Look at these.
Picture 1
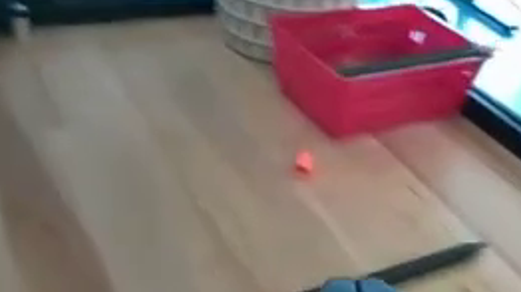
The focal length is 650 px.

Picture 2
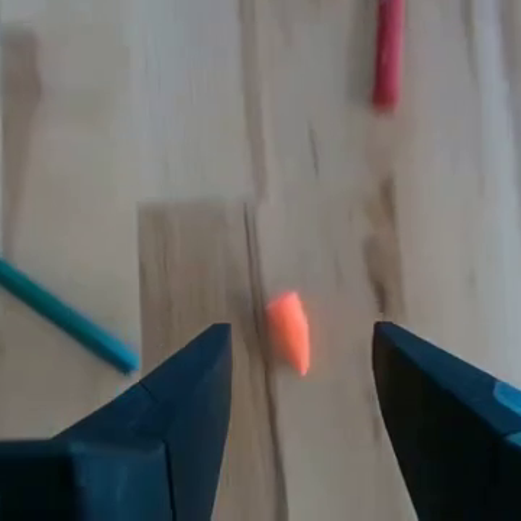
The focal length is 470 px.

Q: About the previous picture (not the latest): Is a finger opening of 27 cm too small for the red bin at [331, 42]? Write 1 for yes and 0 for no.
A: 0
